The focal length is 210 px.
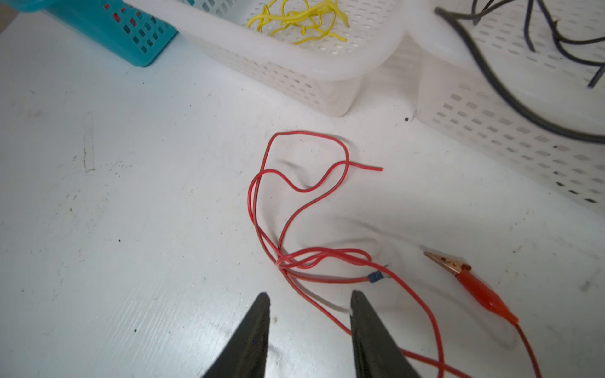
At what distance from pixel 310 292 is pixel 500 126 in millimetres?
176

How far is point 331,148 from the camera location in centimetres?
21.2

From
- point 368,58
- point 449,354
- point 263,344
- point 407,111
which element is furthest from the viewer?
point 407,111

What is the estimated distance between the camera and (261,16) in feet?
0.753

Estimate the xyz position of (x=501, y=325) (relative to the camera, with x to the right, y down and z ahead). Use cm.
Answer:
(13.9, 9.7, 15.4)

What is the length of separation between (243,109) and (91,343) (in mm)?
249

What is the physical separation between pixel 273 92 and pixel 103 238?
0.756ft

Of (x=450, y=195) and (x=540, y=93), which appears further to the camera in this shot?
(x=450, y=195)

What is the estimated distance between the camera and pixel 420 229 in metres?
0.179

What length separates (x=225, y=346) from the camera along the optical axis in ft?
0.212

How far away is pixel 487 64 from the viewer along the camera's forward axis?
0.090m

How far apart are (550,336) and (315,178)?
0.664 ft

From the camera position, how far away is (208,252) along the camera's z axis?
19.9cm

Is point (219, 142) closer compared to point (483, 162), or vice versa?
point (483, 162)

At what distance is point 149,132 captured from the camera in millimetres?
250

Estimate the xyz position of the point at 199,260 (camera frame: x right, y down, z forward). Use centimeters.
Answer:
(-10.3, 6.8, 19.8)

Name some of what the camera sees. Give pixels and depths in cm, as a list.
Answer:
- red alligator clip [474,287]: 15.7 cm

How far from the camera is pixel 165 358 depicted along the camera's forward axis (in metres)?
0.178
